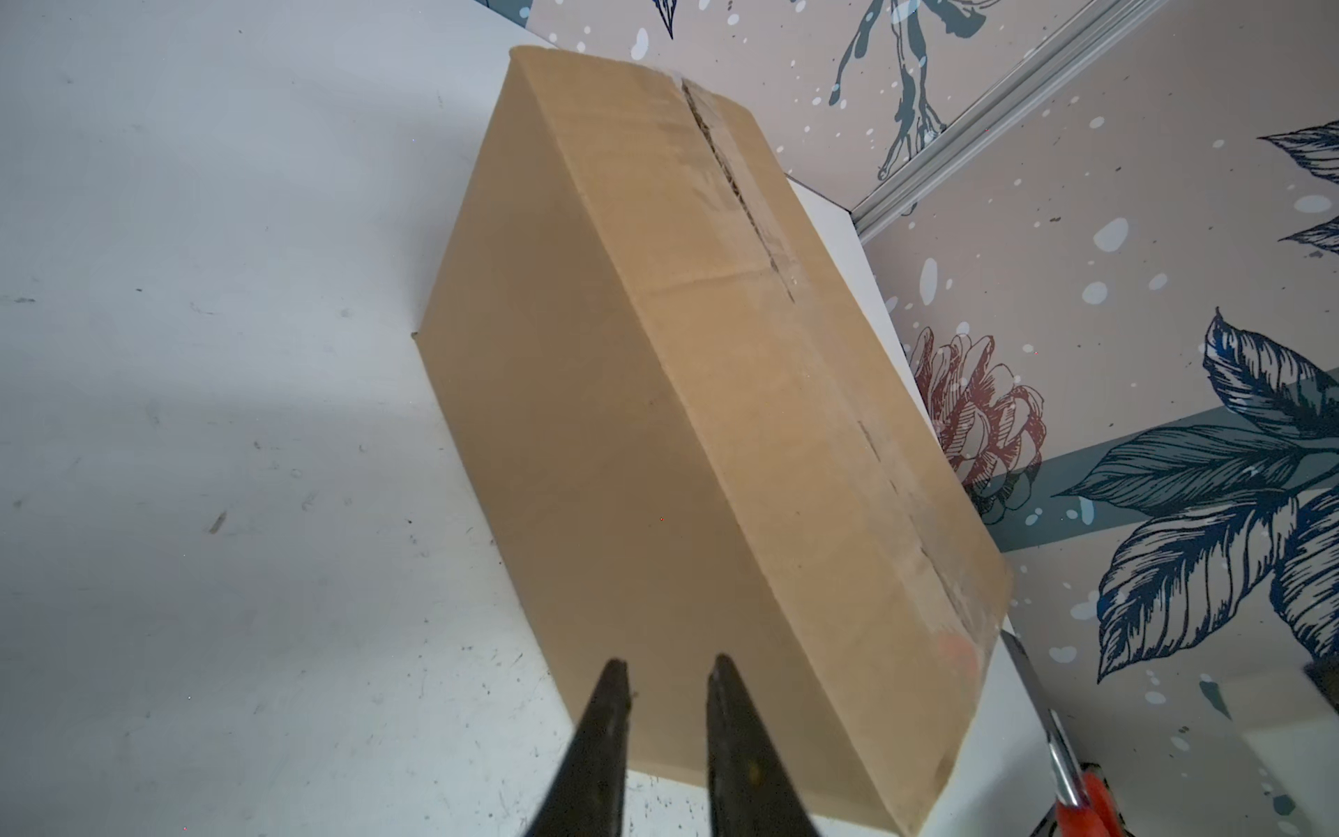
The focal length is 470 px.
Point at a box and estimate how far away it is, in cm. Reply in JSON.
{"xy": [722, 498], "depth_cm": 13.2}
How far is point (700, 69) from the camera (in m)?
0.541
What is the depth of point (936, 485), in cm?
20.2
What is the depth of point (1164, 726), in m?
0.479
